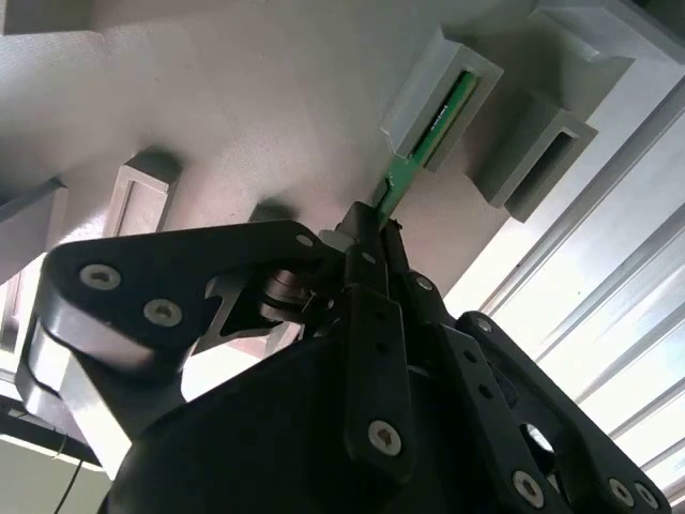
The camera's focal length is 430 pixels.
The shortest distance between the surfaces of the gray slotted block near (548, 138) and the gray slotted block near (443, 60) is 2.1 cm.
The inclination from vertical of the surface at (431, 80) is 5 deg.
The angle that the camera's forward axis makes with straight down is 31 deg.
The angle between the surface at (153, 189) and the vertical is 79 deg.
